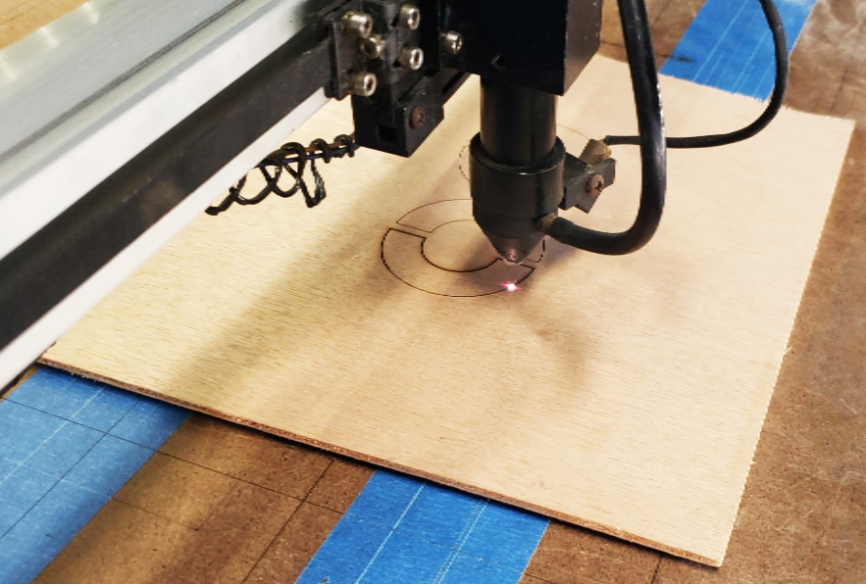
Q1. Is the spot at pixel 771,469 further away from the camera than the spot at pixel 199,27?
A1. Yes.

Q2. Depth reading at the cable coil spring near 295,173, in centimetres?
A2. 43.4 cm, roughly.

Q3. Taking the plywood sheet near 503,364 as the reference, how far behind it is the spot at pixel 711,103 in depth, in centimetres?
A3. Looks like 13.7 cm.

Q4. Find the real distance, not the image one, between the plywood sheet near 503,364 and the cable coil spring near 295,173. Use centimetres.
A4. ~10.4 cm

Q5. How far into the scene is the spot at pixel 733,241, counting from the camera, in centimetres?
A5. I'd estimate 53.7 cm.

